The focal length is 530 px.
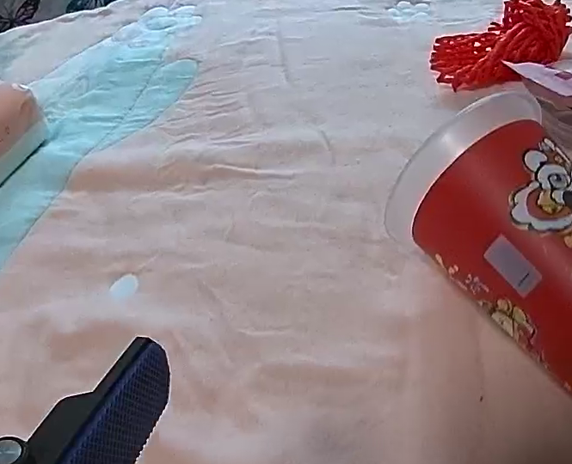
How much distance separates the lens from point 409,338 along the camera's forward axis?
0.750 feet

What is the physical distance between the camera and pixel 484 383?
20.6 centimetres

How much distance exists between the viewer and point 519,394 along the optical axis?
199mm

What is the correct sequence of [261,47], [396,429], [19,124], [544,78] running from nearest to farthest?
[396,429] < [544,78] < [19,124] < [261,47]

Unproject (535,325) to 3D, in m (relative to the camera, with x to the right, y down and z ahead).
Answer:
(0.090, 0.036, 0.177)

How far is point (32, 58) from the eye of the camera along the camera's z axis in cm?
53.8

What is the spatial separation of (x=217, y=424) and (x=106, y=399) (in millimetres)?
134

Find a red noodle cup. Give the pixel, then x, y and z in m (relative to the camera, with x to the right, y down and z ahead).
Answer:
(539, 245), at (0.089, 0.006, 0.173)

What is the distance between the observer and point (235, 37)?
1.522ft

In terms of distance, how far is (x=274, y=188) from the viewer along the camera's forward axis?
31.3 centimetres

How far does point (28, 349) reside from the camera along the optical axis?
0.262 m

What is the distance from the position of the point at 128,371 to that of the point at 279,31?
1.353 ft

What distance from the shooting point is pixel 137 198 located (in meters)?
0.333

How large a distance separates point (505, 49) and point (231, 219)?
216 millimetres

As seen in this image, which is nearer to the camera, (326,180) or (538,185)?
(538,185)

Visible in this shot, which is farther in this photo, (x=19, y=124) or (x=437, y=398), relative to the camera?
(x=19, y=124)

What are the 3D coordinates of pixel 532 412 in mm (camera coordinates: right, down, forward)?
(98, 76, 191)

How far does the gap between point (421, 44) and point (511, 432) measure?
320 millimetres

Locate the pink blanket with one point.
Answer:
(251, 279)
